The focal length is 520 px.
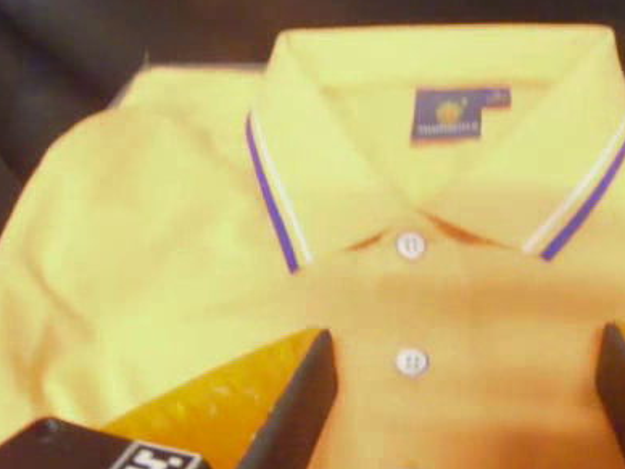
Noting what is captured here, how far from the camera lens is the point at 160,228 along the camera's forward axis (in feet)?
0.682

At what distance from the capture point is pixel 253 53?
0.661m

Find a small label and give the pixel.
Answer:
(461,113)

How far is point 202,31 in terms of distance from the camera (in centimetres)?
63.9

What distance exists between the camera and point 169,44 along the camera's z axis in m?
0.668

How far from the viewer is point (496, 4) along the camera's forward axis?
519 millimetres

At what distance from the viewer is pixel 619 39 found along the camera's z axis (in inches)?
20.67
